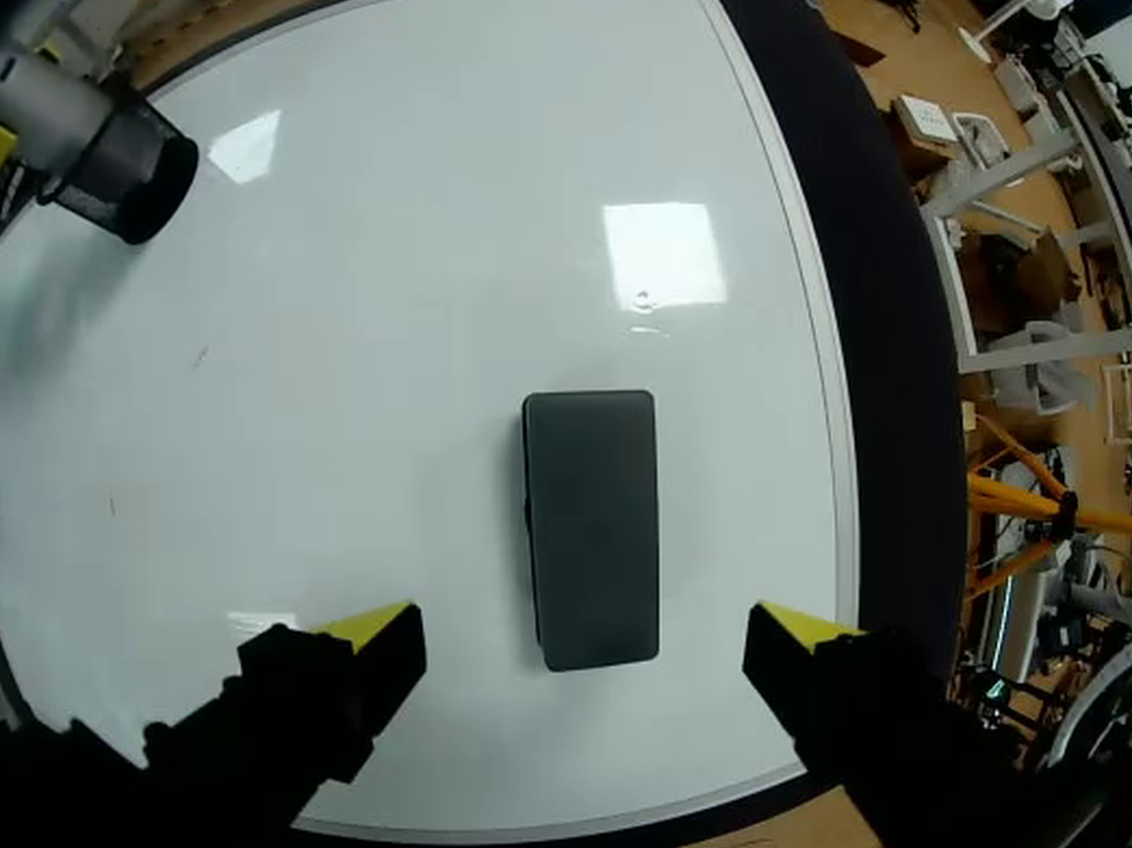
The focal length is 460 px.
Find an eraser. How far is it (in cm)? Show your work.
Position in the image: (593, 495)
Edges: (528, 533), (658, 528)
Size in pixels = √((658 - 528)² + (533 - 528)²) = 130 px
Physical size ≈ 4.6 cm
Depth = focal length · physical size / size in pixels = 460 · 4.6 / 130 = 16.3 cm
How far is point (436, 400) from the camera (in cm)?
19.7
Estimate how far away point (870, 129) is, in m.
0.222
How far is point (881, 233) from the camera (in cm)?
22.2
